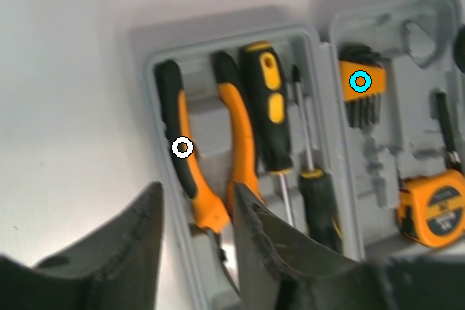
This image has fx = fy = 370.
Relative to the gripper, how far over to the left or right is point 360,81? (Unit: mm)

Estimate: 116 mm to the right.

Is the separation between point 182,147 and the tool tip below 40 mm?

No

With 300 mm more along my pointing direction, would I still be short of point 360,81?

No

